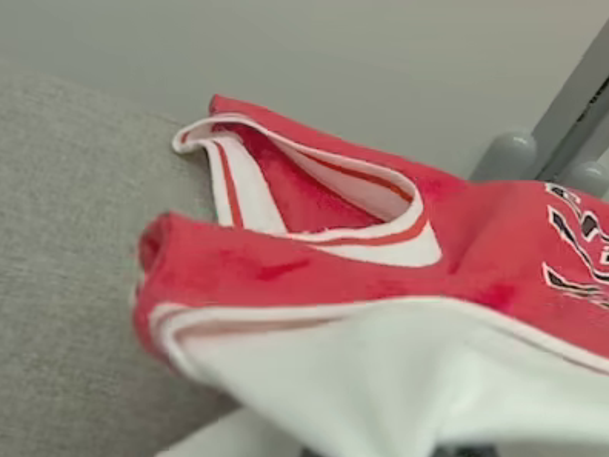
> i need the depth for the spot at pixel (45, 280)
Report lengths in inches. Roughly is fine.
Roughly 8 in.
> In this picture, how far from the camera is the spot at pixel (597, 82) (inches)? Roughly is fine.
Roughly 23 in.
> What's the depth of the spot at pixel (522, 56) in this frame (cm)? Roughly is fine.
Roughly 57 cm.
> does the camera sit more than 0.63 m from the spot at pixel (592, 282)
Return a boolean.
False
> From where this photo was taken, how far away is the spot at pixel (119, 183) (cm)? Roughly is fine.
Roughly 25 cm.
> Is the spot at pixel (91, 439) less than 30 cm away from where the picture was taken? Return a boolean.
True
